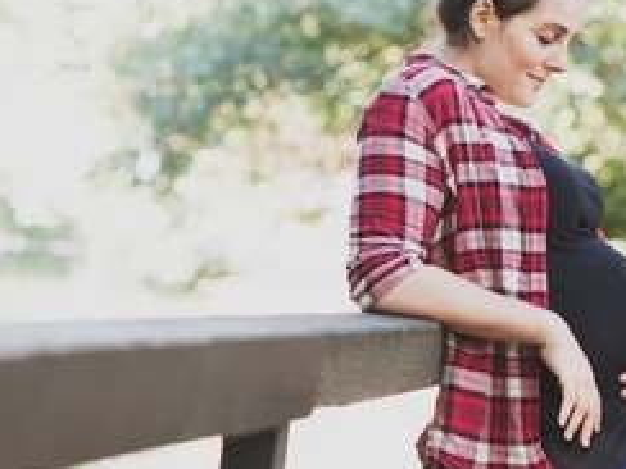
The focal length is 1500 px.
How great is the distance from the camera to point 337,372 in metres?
1.44

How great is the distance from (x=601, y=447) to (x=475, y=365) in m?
0.20

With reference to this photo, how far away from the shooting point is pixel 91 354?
85 centimetres

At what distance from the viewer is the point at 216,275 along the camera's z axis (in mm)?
11091

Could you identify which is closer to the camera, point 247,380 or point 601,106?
point 247,380

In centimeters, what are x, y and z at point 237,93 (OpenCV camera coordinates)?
(-42, -78, 826)

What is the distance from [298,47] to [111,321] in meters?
7.15

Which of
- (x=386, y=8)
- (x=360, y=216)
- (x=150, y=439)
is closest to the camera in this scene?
(x=150, y=439)

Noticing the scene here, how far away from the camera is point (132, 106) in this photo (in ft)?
29.3

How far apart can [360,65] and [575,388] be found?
20.8 feet

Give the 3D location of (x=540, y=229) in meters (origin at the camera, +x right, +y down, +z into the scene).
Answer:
(0.31, -0.01, 2.05)

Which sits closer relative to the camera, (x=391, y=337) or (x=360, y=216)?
(x=391, y=337)

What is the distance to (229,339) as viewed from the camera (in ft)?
3.55

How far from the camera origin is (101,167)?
9.45m

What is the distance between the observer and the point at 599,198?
2.16m

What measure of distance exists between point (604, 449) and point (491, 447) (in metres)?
0.15

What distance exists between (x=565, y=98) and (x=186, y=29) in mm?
2231

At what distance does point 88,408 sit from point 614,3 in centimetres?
737

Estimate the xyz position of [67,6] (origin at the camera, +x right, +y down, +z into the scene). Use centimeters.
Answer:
(-450, -419, 2734)

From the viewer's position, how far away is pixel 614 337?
2083 millimetres

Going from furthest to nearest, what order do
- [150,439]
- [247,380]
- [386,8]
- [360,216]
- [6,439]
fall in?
1. [386,8]
2. [360,216]
3. [247,380]
4. [150,439]
5. [6,439]

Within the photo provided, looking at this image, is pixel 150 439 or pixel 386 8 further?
pixel 386 8

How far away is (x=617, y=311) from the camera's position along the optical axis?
82.7 inches
